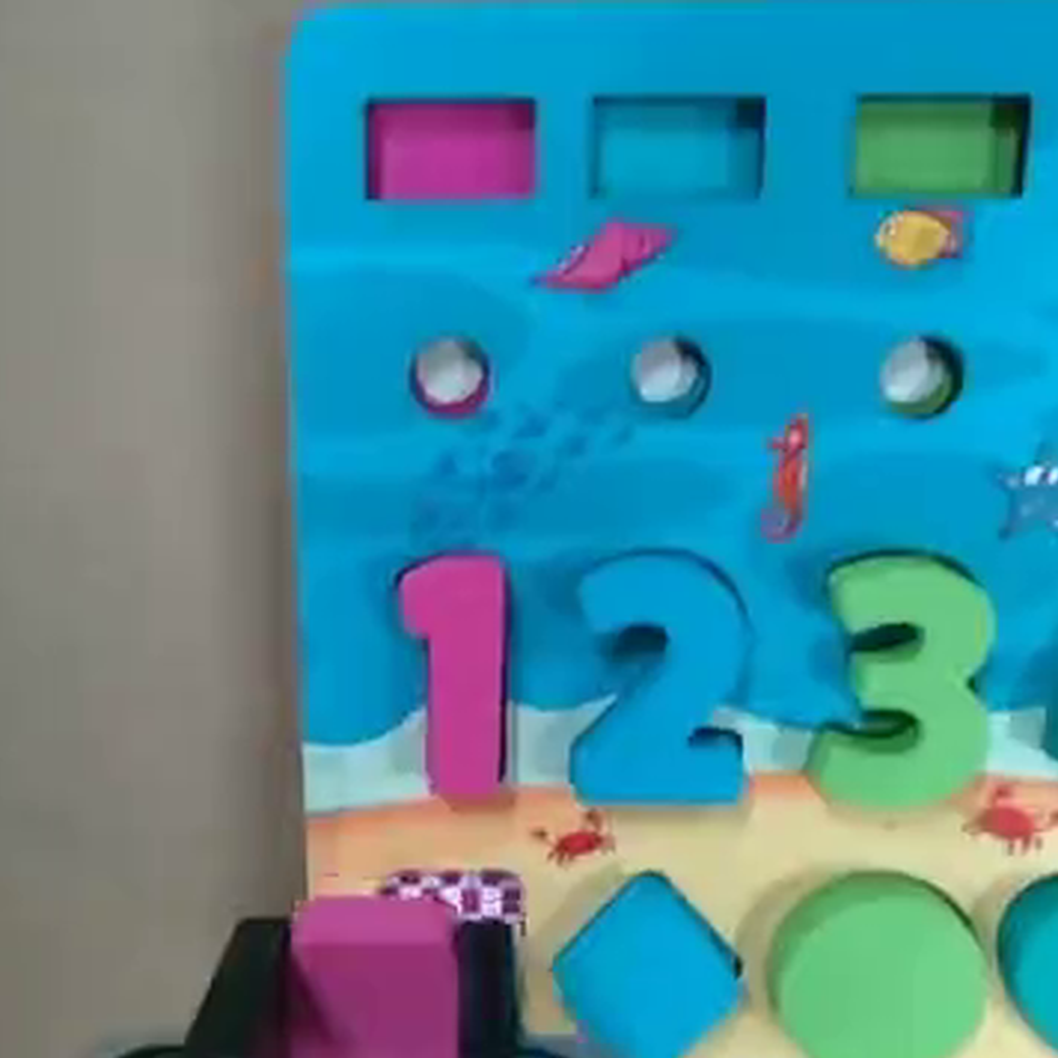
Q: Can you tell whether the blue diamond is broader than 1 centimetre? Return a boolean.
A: true
